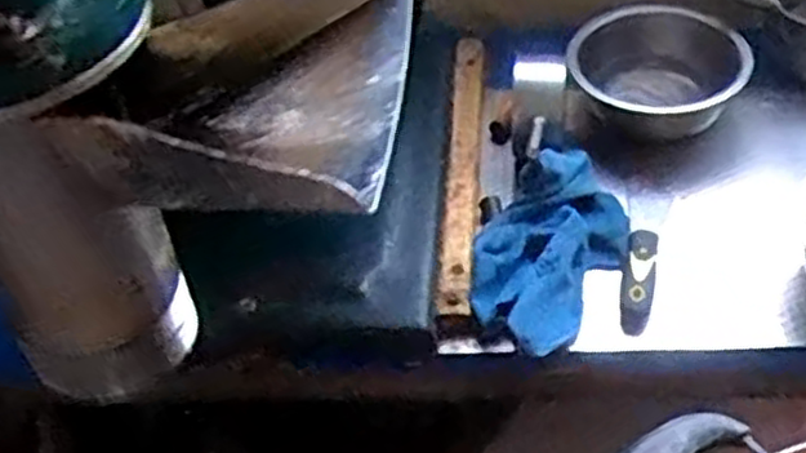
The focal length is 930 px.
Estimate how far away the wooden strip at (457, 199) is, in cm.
92.9
